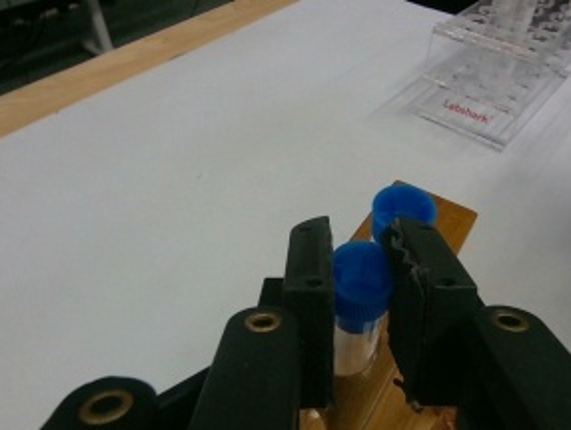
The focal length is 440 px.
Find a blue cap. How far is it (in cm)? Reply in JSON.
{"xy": [362, 267], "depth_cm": 9.0}
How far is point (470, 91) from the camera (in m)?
0.345
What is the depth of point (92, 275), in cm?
24.3
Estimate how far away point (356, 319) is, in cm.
8.9
